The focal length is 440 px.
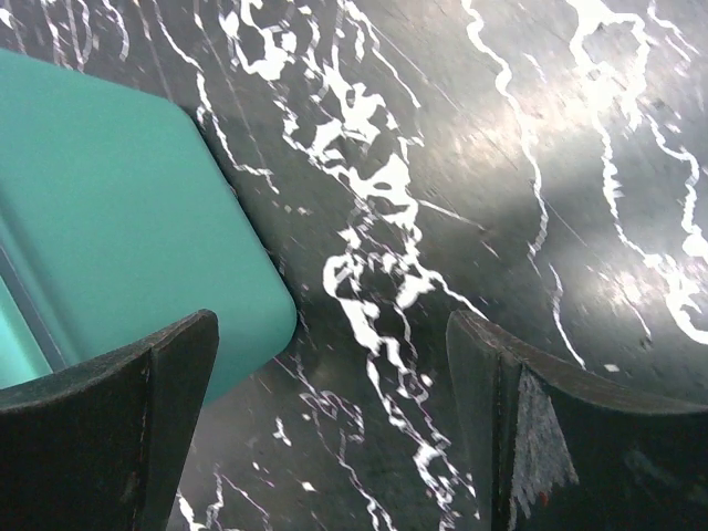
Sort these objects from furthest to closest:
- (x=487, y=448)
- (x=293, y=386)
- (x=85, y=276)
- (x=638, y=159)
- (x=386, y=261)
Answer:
(x=293, y=386) → (x=386, y=261) → (x=638, y=159) → (x=85, y=276) → (x=487, y=448)

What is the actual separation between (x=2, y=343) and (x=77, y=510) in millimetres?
68

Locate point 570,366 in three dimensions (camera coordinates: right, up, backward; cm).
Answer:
(4.7, -2.1, -9.5)

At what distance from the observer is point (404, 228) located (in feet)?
0.662

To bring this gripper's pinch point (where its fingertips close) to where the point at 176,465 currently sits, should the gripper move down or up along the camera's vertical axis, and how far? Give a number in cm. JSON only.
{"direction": "down", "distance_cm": 3.4}

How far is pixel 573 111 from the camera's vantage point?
17.1 cm

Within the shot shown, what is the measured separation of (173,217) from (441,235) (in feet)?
0.381

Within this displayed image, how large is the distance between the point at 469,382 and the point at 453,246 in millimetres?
85

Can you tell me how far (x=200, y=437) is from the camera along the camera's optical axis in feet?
0.874

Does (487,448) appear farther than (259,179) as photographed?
No

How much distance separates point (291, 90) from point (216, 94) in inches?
1.71

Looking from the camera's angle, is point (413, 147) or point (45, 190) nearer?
point (45, 190)

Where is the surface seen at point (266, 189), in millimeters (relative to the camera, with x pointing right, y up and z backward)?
(-45, 41, -222)

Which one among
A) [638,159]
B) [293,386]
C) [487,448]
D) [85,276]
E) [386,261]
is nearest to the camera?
[487,448]

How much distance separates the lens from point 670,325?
0.172 meters

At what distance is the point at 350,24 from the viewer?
0.194 m

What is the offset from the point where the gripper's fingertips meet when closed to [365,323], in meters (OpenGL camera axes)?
(0.013, -0.010, -0.067)

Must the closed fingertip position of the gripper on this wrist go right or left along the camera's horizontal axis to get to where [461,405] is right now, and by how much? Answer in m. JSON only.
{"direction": "right", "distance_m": 0.041}

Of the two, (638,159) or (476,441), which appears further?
(638,159)

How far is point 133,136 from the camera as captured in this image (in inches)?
7.20

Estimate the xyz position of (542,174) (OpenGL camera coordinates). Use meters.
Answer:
(0.077, 0.039, -0.178)

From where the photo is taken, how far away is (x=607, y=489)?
6.3 centimetres

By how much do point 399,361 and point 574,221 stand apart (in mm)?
100

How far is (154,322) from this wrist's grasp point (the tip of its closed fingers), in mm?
62

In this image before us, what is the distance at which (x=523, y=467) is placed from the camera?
8.7 centimetres

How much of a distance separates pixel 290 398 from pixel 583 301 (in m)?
0.155

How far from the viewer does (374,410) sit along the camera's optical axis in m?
0.223
